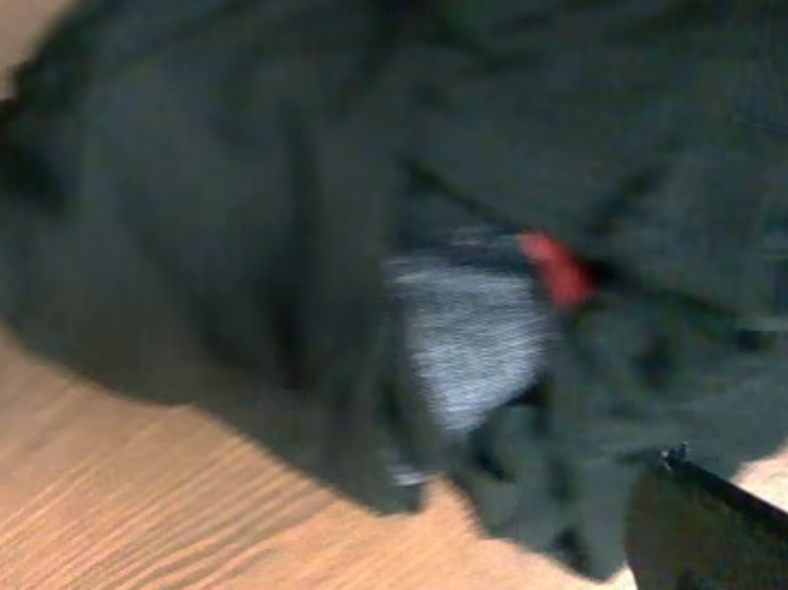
the black fabric at (377, 51) lateral offset: Right by 0.8 inches
gripper advance to level with the black fabric at (377, 51): 4.7 inches
